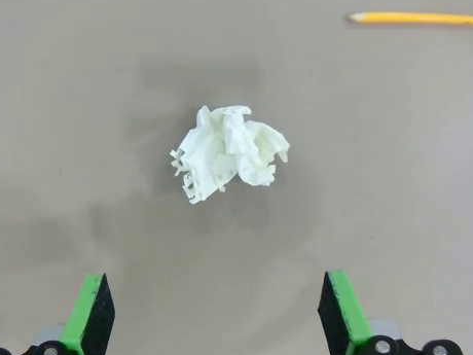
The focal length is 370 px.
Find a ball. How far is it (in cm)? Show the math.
Pixel: (227, 152)
Opposite edges: (171, 161), (281, 135)
Size in pixels = sqrt((281 - 171)**2 + (161 - 135)**2) = 113 px
Physical size ~ 7.3 cm
Distance = focal length * physical size / size in pixels = 370 * 7.3 / 113 = 23.9 cm
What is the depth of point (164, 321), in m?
0.264
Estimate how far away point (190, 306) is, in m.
0.265
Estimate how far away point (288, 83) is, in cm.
25.3
